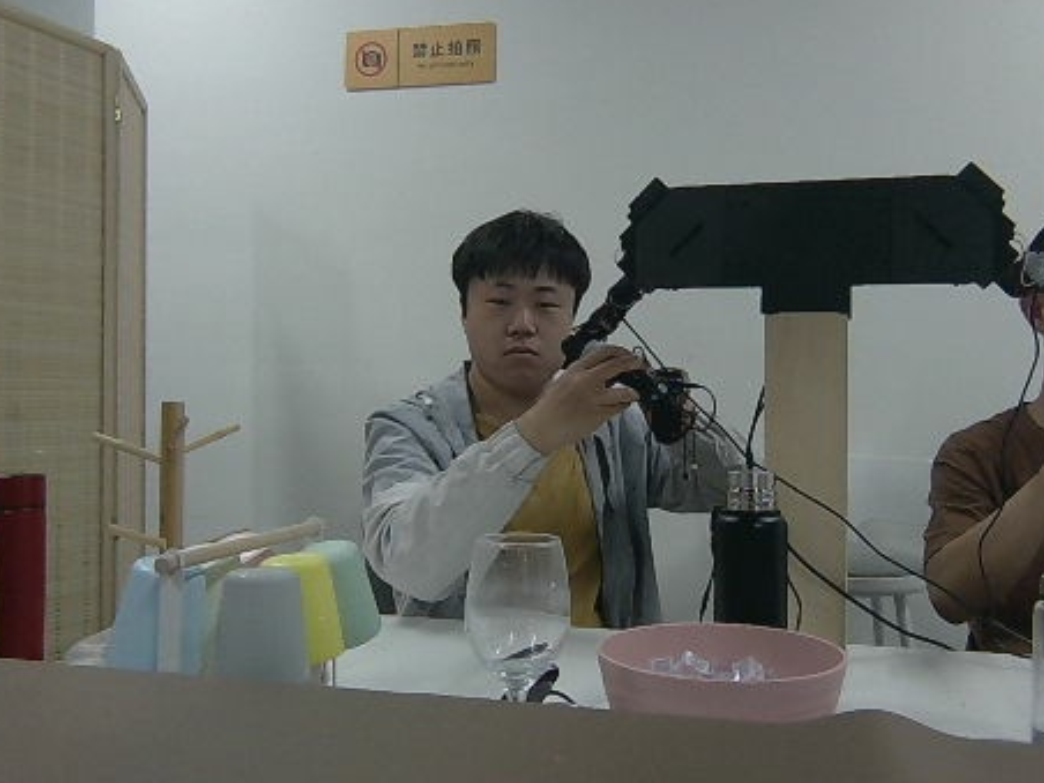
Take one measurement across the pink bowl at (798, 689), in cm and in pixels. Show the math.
True span ≈ 18.1 cm
Edges: (598, 661), (842, 680)
Apparent span = √((842 - 598)² + (680 - 661)²) = 245 px
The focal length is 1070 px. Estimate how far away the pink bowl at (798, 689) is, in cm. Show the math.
Depth = focal length · true span / apparent span = 1070 · 18.1 / 245 = 79.0 cm
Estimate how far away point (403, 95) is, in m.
2.726
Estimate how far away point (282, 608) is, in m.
0.811
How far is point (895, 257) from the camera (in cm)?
119.8
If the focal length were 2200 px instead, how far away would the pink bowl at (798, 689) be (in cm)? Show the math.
Depth = focal length · true span / apparent span = 2200 · 18.1 / 245 = 162.5 cm
